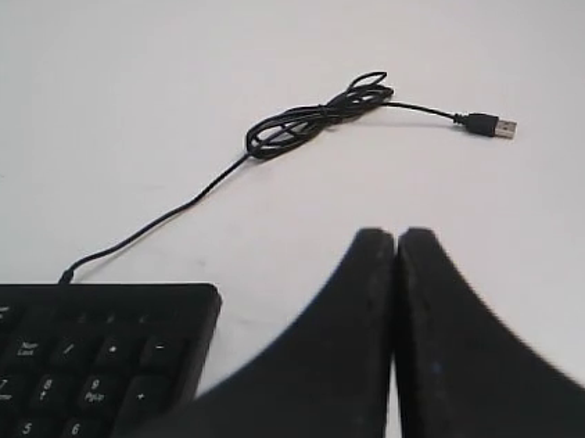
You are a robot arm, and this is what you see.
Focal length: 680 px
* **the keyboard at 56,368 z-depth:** 0.275 m.
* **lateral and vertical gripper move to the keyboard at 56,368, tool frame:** Left 0.132 m; down 0.114 m.
